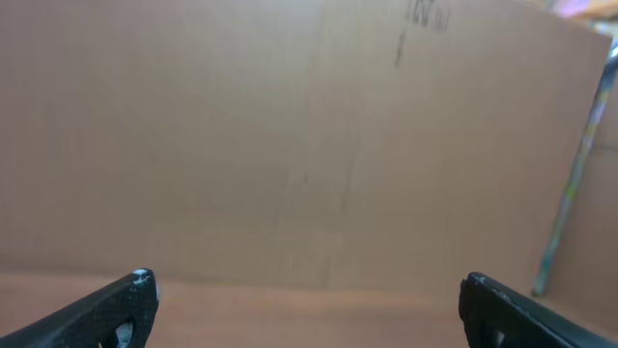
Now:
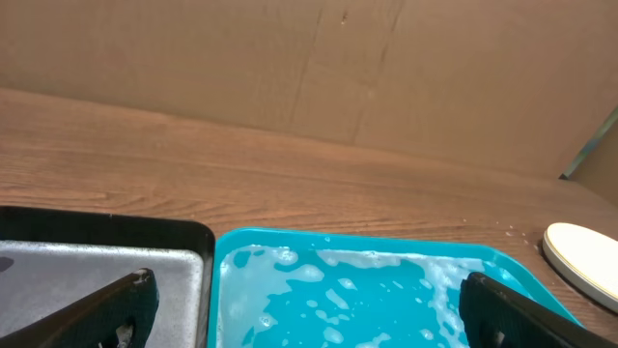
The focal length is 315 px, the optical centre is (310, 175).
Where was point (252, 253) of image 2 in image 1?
out of view
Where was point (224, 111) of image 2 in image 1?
[200, 270]
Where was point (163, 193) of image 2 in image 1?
out of view
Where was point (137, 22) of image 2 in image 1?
[125, 202]
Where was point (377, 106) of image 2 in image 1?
[344, 249]
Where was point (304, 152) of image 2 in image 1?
[279, 304]
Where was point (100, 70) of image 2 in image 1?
[84, 244]
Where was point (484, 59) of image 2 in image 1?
[429, 199]
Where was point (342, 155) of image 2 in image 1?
[316, 302]
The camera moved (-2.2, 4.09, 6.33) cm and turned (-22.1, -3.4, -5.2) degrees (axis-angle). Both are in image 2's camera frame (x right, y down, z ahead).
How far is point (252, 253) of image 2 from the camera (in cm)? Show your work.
Match in image 1: out of view, so can't triangulate
Estimated depth ≈ 33.2 cm
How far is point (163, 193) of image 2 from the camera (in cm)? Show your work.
Match in image 1: out of view, so can't triangulate
Estimated depth ≈ 37.7 cm
